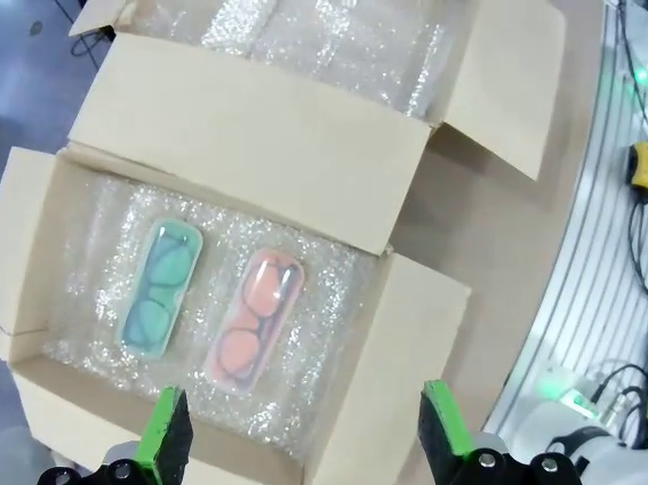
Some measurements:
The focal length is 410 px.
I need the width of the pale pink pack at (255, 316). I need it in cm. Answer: About 6.1 cm.
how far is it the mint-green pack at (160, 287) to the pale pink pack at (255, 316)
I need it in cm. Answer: They're about 11.6 cm apart.
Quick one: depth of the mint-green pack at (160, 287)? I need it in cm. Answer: I'd estimate 46.1 cm.
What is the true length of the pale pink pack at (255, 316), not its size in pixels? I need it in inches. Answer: About 6.7 in.
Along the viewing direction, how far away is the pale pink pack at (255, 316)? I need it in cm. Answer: About 45.8 cm.
